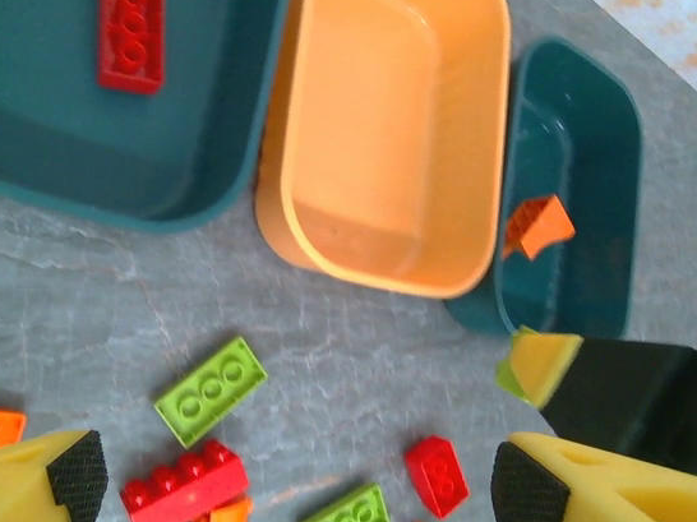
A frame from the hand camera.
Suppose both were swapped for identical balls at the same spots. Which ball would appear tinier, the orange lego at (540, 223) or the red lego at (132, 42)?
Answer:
the orange lego
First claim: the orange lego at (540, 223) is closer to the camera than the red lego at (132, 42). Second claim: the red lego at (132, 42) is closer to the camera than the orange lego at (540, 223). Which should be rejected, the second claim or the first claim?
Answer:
the first claim
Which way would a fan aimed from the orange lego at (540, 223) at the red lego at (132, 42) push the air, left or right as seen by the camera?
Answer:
left
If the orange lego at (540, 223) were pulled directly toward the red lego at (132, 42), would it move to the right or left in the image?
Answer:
left
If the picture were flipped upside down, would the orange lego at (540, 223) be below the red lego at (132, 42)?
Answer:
no
